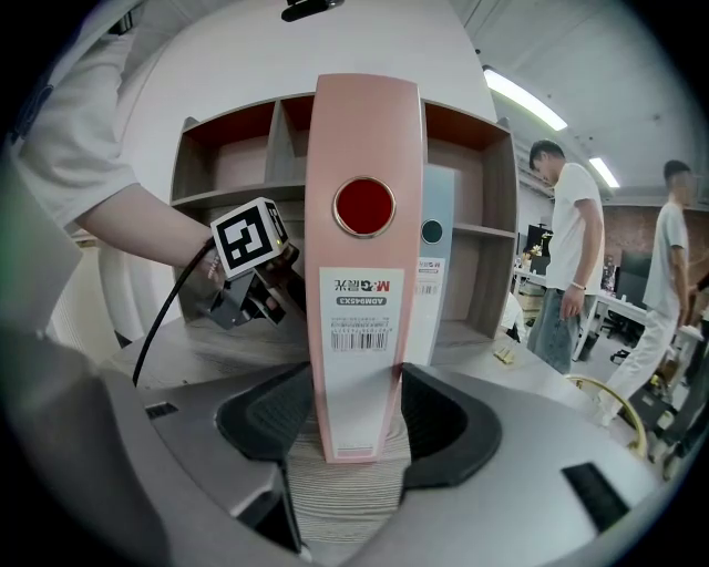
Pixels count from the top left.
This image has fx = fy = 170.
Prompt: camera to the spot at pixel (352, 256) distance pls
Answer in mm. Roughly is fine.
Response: 75mm

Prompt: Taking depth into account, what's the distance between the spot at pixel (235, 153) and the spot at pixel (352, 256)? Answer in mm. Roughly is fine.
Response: 612mm

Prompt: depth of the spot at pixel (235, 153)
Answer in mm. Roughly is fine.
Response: 372mm

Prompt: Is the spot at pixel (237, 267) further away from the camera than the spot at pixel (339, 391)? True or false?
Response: true

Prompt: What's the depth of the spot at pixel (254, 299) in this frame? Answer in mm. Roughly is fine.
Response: 178mm

